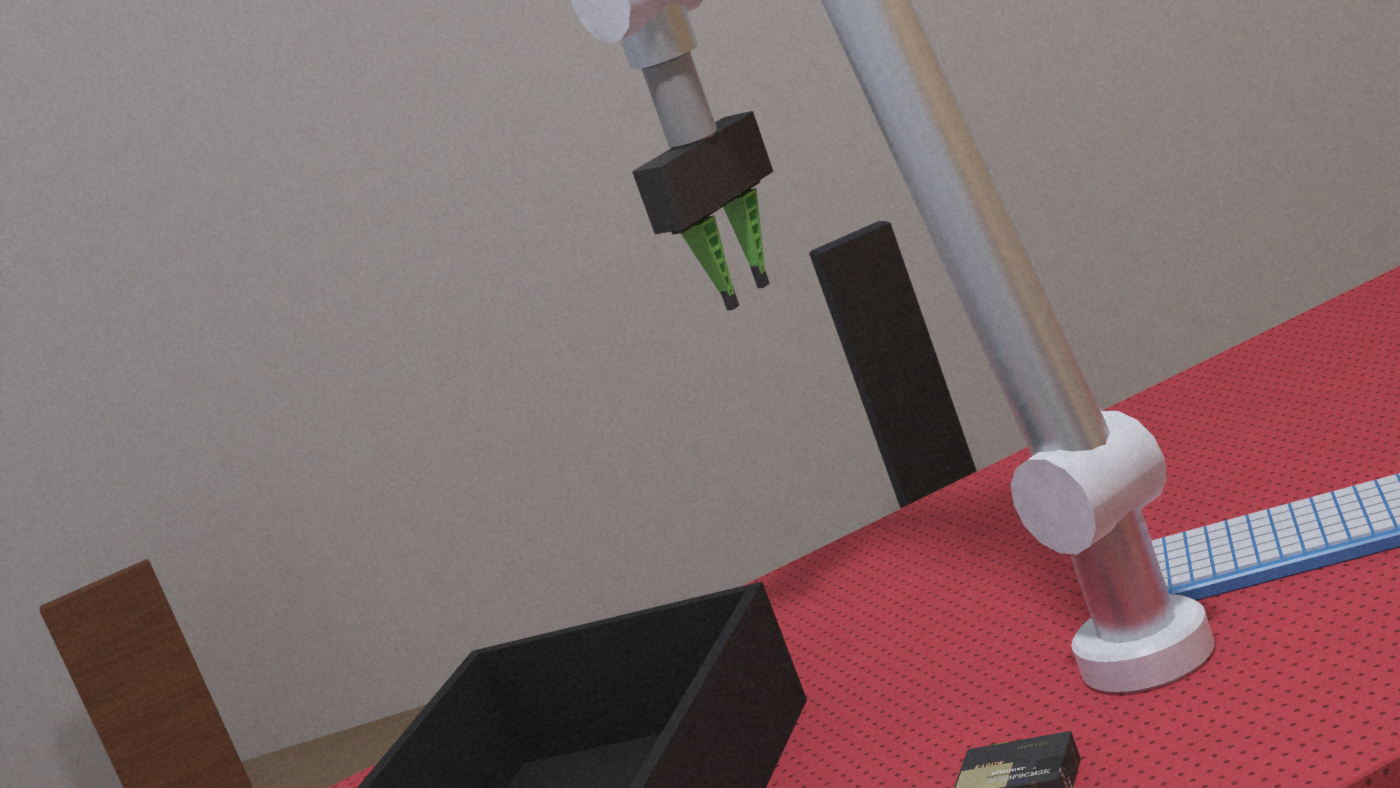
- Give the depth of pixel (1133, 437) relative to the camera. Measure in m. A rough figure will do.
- 1.5 m
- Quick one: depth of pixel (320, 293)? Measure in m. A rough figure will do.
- 4.0 m
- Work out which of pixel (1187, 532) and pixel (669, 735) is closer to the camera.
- pixel (669, 735)
